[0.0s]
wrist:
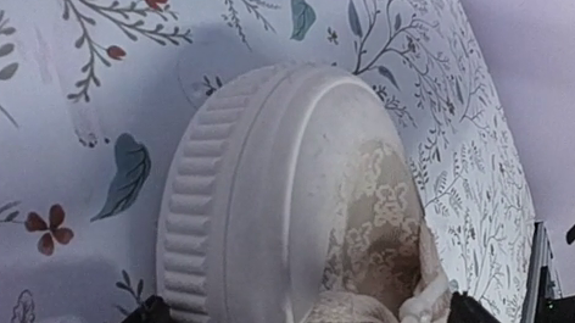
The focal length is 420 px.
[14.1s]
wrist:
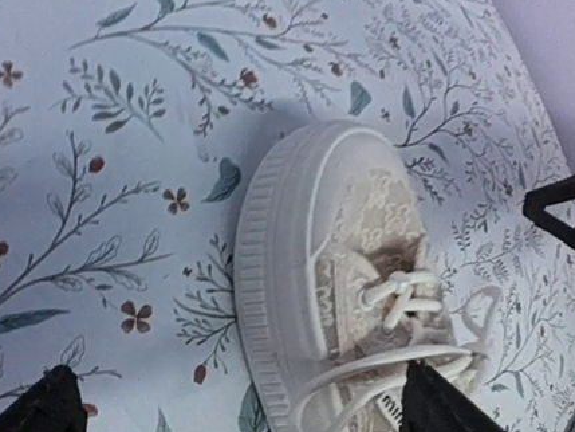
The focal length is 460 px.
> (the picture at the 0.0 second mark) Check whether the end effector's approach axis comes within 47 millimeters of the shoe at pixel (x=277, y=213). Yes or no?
Yes.
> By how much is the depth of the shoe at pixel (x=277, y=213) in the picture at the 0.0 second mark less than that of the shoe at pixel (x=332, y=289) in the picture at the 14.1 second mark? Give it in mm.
76
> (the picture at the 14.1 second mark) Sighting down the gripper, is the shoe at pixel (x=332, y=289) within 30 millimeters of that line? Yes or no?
No.
